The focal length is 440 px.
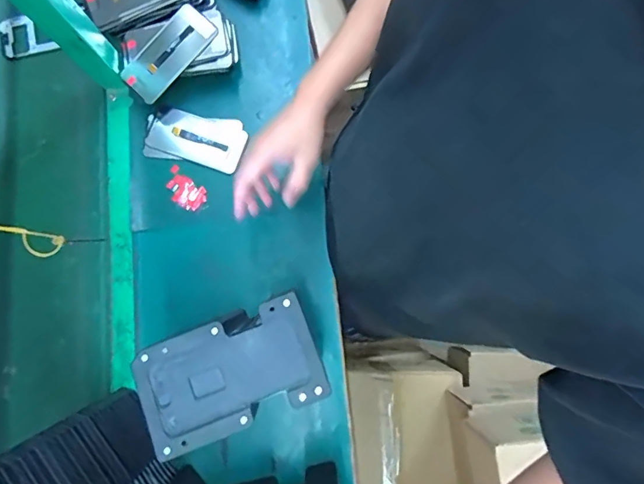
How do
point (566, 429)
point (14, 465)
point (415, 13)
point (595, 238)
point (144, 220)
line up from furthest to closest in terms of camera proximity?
point (144, 220) → point (14, 465) → point (566, 429) → point (415, 13) → point (595, 238)

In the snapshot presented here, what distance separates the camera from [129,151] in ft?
2.265

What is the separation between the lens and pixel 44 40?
2.293 feet

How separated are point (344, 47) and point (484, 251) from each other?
0.325 meters

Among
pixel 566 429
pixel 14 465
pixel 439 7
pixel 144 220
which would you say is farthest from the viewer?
pixel 144 220

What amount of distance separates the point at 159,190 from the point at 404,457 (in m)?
0.718

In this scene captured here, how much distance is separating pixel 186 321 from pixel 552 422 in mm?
491

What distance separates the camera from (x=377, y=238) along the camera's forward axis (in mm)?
383

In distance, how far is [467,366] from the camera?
1.036 m

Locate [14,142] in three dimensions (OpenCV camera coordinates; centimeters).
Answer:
(-51.8, -16.8, 69.3)

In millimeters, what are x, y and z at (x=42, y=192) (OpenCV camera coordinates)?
(-458, -81, 686)

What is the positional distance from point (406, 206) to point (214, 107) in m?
0.494

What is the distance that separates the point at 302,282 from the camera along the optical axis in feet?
2.253

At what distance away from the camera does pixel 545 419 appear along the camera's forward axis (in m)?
0.381

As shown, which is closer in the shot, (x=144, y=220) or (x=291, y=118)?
(x=291, y=118)

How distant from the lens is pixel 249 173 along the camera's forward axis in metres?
0.505

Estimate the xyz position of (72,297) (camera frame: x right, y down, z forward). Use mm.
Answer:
(-396, 86, 686)

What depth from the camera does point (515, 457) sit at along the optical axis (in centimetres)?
70.2

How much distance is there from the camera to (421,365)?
1056mm

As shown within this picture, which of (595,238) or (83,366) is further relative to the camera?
(83,366)

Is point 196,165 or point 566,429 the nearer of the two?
point 566,429

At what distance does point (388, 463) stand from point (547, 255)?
841 millimetres

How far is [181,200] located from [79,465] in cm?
36.4
